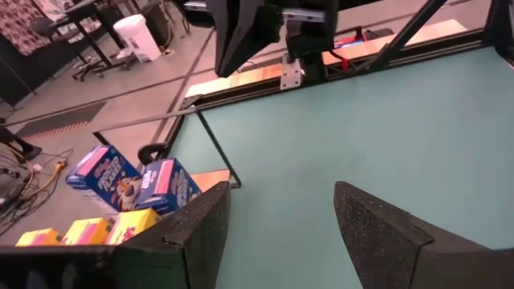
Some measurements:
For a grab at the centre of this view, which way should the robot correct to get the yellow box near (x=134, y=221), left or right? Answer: Left
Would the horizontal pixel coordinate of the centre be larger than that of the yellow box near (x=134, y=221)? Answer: Yes
